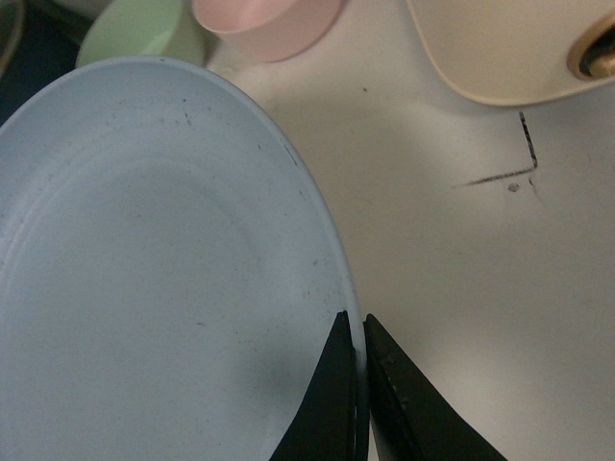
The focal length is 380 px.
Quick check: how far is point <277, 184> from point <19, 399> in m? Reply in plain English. The distance is about 0.152 meters.
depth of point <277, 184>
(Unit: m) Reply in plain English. I'd estimate 0.121 meters.
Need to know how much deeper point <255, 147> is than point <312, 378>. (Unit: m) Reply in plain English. 0.049 meters, approximately.
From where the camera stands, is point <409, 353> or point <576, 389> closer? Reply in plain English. Going with point <576, 389>.
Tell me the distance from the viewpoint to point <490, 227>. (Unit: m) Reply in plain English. Somewhere near 0.187 meters.
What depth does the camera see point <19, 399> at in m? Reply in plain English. I'd say 0.166 meters.
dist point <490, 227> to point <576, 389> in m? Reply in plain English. I'd say 0.077 meters.
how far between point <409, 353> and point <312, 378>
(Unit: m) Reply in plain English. Straight line: 0.123 meters.
